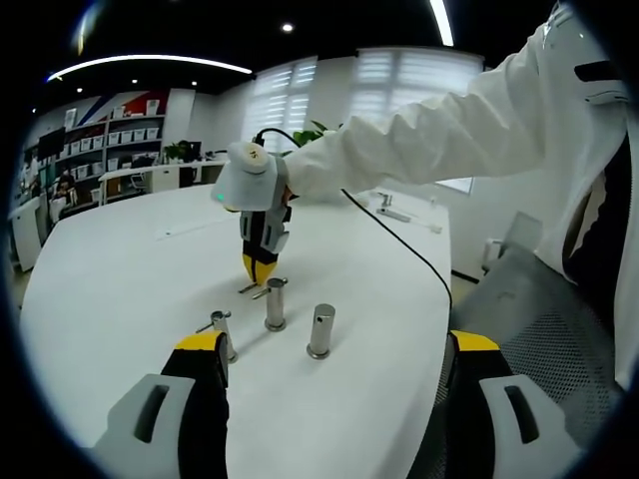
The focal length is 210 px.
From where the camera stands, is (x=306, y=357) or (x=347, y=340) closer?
(x=306, y=357)

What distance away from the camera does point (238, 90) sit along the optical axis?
343.1cm

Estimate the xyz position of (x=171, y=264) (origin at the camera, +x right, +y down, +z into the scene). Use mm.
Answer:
(-290, 38, 297)

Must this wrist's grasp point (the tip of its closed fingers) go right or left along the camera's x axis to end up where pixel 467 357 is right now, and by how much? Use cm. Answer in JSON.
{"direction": "right", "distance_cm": 5.9}

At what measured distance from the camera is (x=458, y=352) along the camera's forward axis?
0.08 metres

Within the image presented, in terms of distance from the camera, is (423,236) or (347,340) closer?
(347,340)

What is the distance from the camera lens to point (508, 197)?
167.1cm

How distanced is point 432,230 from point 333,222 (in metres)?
0.44

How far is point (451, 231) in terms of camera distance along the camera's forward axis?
6.896 ft

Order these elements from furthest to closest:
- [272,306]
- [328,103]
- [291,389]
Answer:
1. [328,103]
2. [272,306]
3. [291,389]

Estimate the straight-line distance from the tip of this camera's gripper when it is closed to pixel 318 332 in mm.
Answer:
83

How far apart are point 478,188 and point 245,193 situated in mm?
2413

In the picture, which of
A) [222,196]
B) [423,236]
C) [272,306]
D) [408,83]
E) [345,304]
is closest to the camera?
[222,196]

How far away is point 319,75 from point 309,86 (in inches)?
9.48

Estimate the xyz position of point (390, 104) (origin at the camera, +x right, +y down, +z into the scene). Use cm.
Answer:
(70.2, -168.6, 208.9)

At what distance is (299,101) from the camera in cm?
273.5

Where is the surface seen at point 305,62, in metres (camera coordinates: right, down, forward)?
(-0.456, -2.974, 2.498)

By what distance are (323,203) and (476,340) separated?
855 mm

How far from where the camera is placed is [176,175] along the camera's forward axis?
6.770 feet

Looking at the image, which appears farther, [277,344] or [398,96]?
[398,96]

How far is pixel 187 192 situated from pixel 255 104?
11.656ft

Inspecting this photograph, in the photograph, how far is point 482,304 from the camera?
0.25 m

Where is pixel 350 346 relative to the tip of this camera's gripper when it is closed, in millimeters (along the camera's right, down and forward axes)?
(18, 64, 114)

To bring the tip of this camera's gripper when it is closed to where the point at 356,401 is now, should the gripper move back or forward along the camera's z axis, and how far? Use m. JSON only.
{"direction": "forward", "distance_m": 0.045}

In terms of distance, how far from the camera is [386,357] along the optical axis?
0.22 m

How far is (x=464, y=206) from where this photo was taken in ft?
6.47

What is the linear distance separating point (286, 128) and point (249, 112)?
1.22 metres
